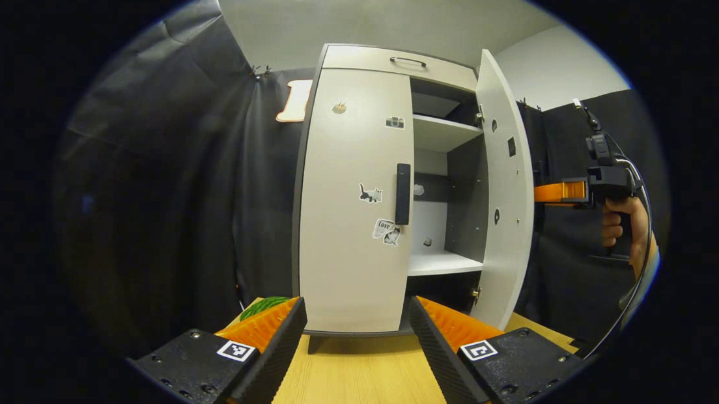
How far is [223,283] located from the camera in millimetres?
688

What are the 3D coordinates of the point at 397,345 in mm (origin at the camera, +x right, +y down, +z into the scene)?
(134, 559, 550)

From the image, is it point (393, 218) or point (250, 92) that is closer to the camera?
point (393, 218)

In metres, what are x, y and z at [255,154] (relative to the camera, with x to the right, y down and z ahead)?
(-0.456, -0.241, 0.817)

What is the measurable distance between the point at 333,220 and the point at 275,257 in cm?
55.1

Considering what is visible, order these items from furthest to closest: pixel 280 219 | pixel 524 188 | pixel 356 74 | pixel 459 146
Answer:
1. pixel 280 219
2. pixel 459 146
3. pixel 356 74
4. pixel 524 188

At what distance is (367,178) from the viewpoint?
0.447m

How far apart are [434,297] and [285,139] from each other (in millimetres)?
938

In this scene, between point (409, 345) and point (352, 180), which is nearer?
point (352, 180)

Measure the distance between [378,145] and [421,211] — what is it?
41.2 centimetres

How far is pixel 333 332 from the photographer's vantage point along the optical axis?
448mm

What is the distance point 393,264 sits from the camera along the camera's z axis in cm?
44.9

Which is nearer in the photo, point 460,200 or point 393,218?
point 393,218

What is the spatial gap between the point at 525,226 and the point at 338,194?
0.425m

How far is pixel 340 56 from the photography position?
18.39 inches

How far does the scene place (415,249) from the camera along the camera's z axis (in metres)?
0.764

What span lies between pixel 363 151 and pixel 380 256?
0.269m

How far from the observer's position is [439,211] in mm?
771

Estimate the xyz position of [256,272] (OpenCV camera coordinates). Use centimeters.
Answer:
(-46.7, 36.4, 81.5)

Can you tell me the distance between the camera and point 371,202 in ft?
1.461

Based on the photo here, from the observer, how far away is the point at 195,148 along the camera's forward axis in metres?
0.510

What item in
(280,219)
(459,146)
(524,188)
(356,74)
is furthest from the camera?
(280,219)

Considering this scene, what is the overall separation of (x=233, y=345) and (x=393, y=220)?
0.412m
